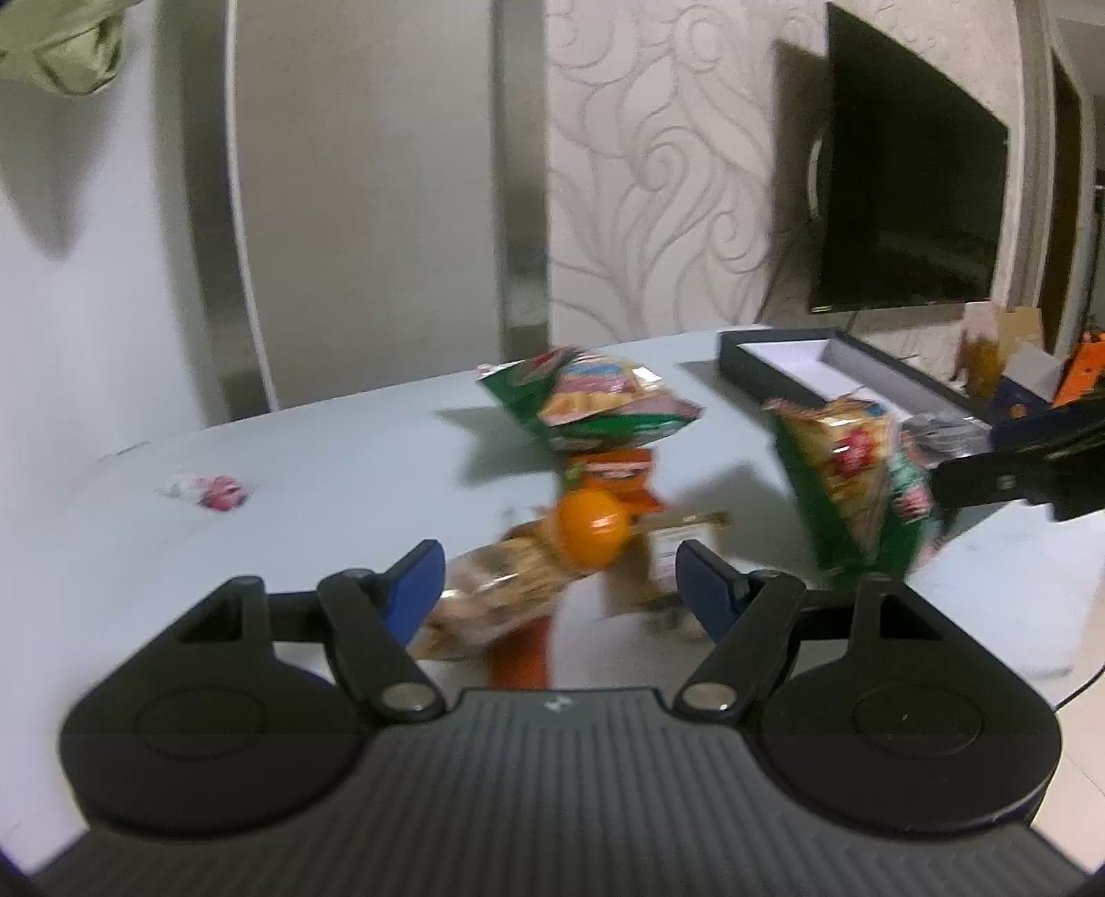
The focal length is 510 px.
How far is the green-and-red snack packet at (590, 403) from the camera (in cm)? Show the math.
Real size ≈ 6.3 cm
Opposite edges: (585, 350), (596, 451)
Apparent size = √((596 − 585)² + (451 − 350)²) = 102 px
Depth = focal length × real size ÷ apparent size = 510 × 6.3 ÷ 102 = 31.5 cm
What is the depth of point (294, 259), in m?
0.453
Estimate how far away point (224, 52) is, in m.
0.315
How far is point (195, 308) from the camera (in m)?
0.455
